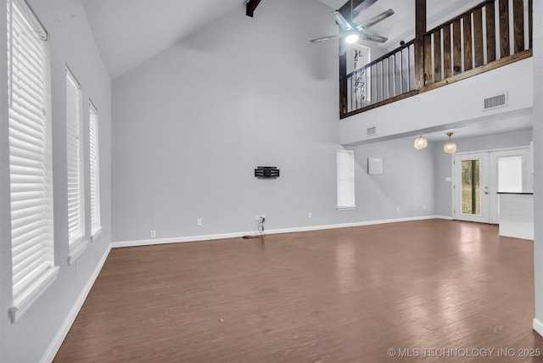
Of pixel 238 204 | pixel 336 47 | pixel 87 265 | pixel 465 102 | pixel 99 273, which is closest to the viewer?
pixel 87 265

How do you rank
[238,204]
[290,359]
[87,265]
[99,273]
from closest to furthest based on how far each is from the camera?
1. [290,359]
2. [87,265]
3. [99,273]
4. [238,204]

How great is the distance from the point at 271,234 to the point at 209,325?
13.9 ft

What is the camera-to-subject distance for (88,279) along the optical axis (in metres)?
3.24

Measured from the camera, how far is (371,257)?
4.60 m

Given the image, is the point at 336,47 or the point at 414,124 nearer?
the point at 414,124

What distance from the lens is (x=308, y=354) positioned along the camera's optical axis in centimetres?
200

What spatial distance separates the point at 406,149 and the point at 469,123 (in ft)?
14.1

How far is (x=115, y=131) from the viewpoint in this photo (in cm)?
546

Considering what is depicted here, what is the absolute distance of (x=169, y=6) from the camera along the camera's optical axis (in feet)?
13.1

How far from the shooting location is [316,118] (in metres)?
7.37

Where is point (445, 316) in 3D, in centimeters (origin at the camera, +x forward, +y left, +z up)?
(253, -157, -122)

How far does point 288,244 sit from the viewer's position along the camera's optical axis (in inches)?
221

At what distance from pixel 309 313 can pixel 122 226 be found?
4.32 meters

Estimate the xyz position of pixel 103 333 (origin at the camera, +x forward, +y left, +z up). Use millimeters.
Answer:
(2311, 1377, -1252)

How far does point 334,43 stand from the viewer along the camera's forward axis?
7.68 m

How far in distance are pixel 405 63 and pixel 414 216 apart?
4.74 m

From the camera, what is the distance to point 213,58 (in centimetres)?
621

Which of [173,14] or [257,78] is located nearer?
[173,14]

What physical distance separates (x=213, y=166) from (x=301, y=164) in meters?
2.27

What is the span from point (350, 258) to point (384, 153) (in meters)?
4.96

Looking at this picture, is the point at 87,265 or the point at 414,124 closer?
the point at 87,265

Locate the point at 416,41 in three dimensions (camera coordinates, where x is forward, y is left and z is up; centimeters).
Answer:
(542, -279, 269)
